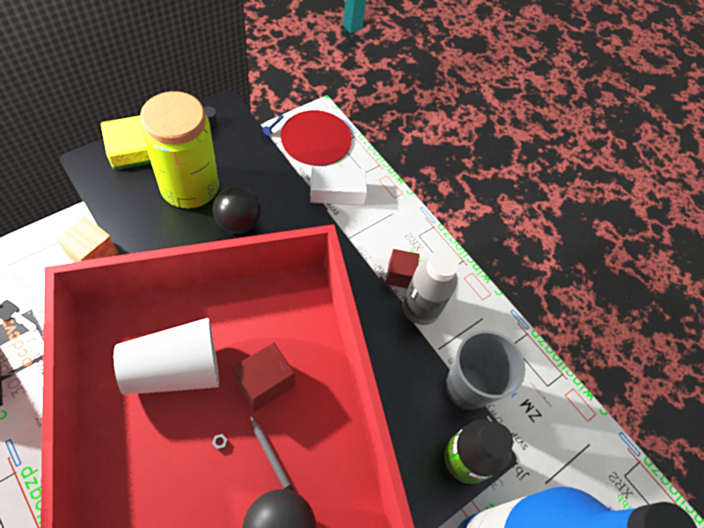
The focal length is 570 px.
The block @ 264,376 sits 57 centimetres from the camera.
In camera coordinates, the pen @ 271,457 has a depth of 56 centimetres.
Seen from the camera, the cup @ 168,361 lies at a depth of 54 centimetres.
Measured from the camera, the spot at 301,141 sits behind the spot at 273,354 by 20 centimetres.
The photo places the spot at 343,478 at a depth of 57 centimetres.
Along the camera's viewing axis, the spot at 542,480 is 59 centimetres out.
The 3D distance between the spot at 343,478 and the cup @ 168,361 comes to 21 centimetres.
